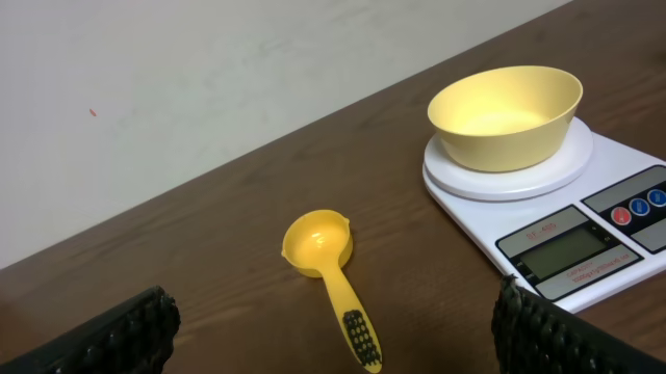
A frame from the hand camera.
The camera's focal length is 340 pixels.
### If air were blown at the pale yellow bowl at pixel (501, 114) from the photo's middle outward, which way would the pale yellow bowl at pixel (501, 114) be pushed, right or left?
a. right b. left
a

### Is a left pan the correct fix for the pale yellow bowl at pixel (501, 114) being off-centre?
a. no b. yes
a

### If you kept only the pixel columns with index above width / 2, would the part of the white scale at pixel (563, 218) still be visible?
a. yes b. no
a

